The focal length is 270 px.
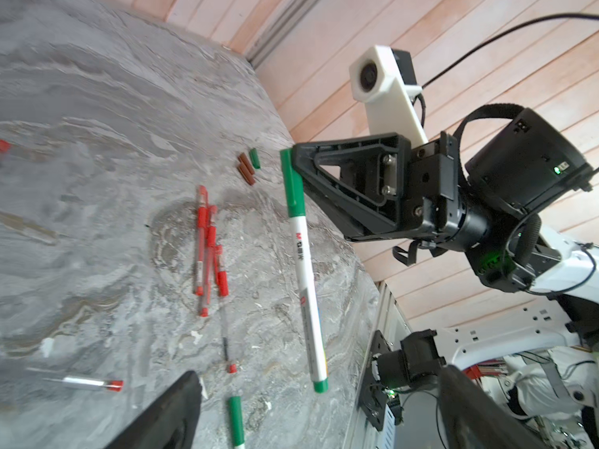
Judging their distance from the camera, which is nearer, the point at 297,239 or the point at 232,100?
the point at 297,239

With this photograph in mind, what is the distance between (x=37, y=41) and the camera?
0.314 meters

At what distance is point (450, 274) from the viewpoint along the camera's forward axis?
0.750 metres

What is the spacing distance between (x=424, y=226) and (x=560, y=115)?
69.1cm

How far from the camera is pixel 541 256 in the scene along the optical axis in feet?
0.774

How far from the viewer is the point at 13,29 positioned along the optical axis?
0.300 m

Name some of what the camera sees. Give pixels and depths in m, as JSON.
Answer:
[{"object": "barrel", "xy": [309, 292], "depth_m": 0.159}]

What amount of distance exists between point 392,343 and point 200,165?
0.594m

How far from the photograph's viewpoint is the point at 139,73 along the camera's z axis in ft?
1.336

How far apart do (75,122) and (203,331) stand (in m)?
0.251

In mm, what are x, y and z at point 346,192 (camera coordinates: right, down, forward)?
(31, -19, 173)

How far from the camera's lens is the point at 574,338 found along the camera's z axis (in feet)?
1.129

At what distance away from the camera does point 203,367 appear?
289 millimetres

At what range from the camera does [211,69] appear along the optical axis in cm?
56.9

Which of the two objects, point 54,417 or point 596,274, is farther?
point 596,274

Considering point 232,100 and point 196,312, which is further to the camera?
point 232,100

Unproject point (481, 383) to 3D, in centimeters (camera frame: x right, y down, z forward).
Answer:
(82.1, 67.0, 112.7)

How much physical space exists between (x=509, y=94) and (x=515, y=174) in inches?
22.56
